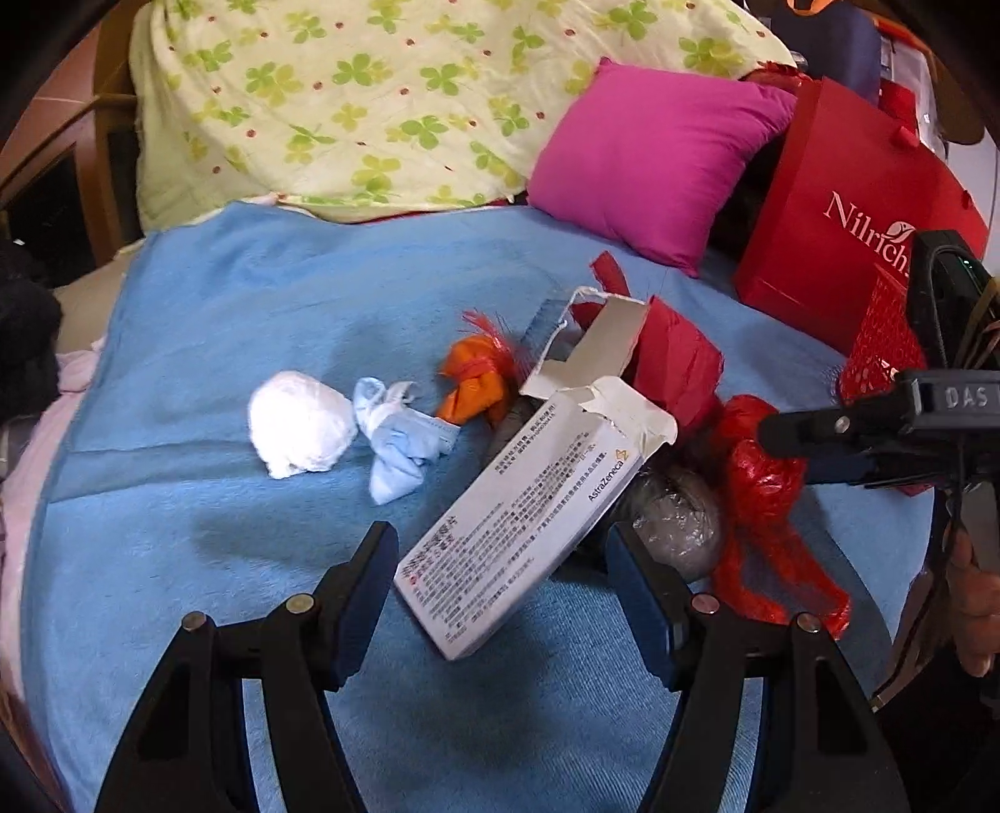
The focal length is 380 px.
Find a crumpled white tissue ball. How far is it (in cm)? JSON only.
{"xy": [300, 423], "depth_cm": 16.6}
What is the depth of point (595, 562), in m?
0.153
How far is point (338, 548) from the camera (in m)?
0.160
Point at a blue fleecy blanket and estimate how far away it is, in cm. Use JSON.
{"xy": [262, 301], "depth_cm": 32.9}
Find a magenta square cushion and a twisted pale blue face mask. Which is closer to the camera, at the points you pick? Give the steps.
Magenta square cushion: pixel (650, 162), depth ≈ 38.4 cm
Twisted pale blue face mask: pixel (399, 439), depth ≈ 17.8 cm
Compare the depths: 17.8 < 38.4
Closer: twisted pale blue face mask
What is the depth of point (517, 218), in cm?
54.6
